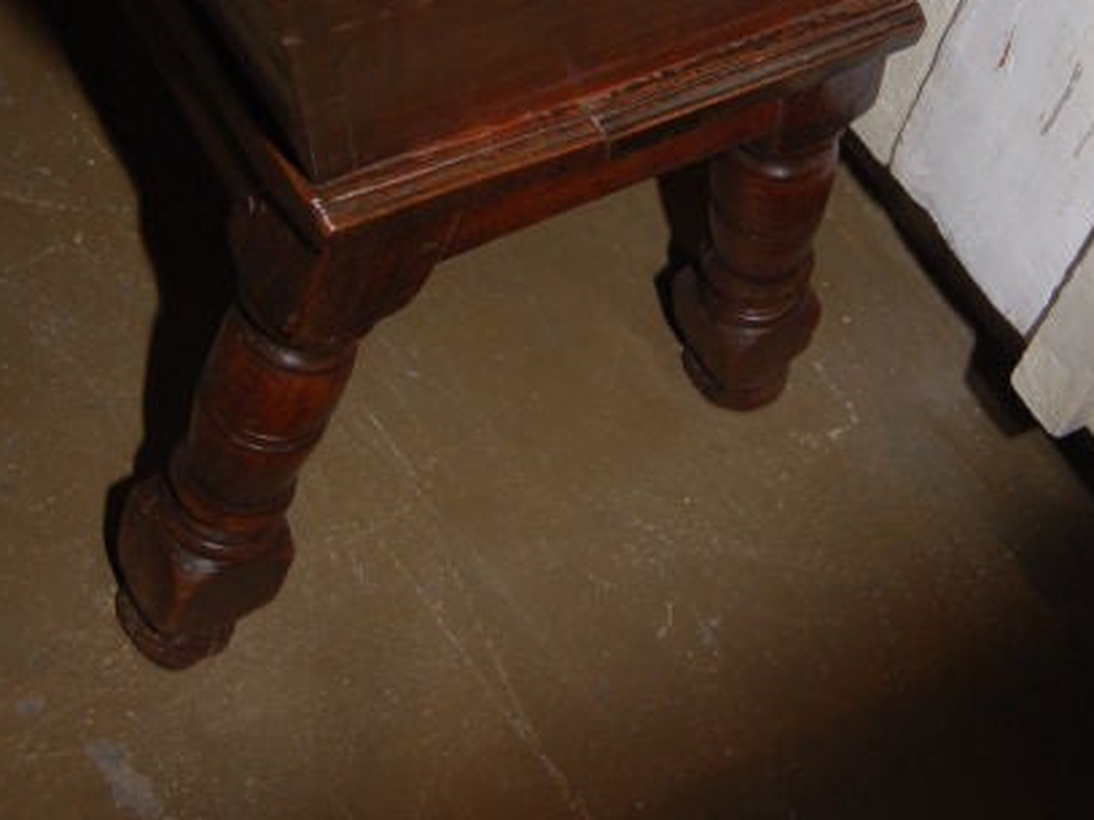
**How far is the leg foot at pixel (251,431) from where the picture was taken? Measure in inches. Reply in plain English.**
From where the picture was taken, the leg foot at pixel (251,431) is about 88.3 in away.

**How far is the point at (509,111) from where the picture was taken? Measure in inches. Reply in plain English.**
From where the picture was taken, the point at (509,111) is about 83.4 in away.

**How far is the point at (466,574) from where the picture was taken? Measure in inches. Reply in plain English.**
From where the picture was taken, the point at (466,574) is about 100.2 in away.

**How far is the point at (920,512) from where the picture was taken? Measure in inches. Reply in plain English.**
From where the picture was taken, the point at (920,512) is about 105.1 in away.

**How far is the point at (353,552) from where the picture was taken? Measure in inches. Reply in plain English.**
From where the picture was taken, the point at (353,552) is about 100.0 in away.

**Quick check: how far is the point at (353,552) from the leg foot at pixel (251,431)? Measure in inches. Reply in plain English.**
Measured in 3D, the distance from the point at (353,552) to the leg foot at pixel (251,431) is 12.8 in.

